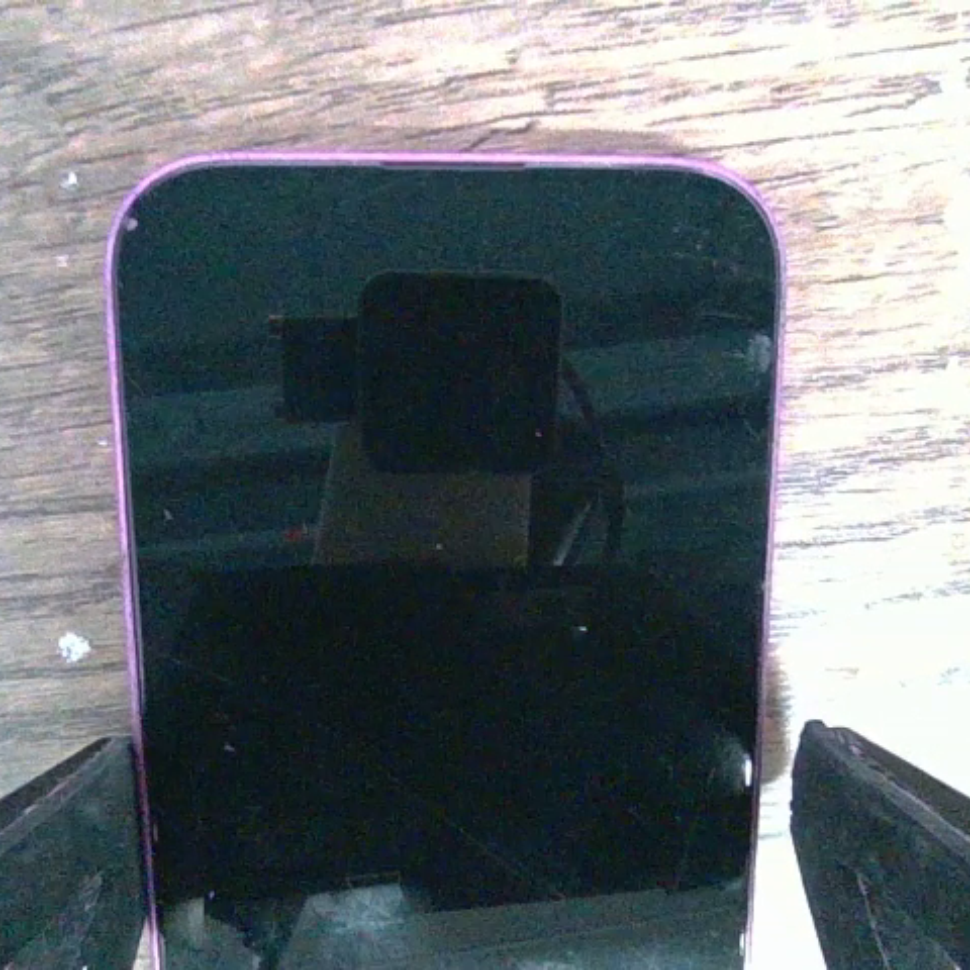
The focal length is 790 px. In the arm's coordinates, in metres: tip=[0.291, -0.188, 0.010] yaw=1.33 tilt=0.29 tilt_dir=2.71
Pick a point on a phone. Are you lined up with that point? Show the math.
Phone: at (443, 506)
Spot straight below the gripper: (475, 780)
Offset right in the image ≈ -0.003 m
Offset up in the image ≈ 0.034 m
Image right, in the arm's axes = (cos(yaw), sin(yaw)) = (cos(1.33), sin(1.33)) = (0.238, 0.971)
Image up, in the arm's axes = (-sin(yaw), cos(yaw)) = (-0.971, 0.238)
Move = offset right × image right + offset up × image up = -0.003 × (0.238, 0.971) + 0.034 × (-0.971, 0.238) = (-0.034, 0.005) m
New position = tip + move = (0.291, -0.188) + (-0.034, 0.005) = (0.257, -0.183) m
Length of the move = √((-0.034)² + 0.005²) = 0.034 m
Lined up (within 0.02 m)? 0.034 ≥ 0.02, so no
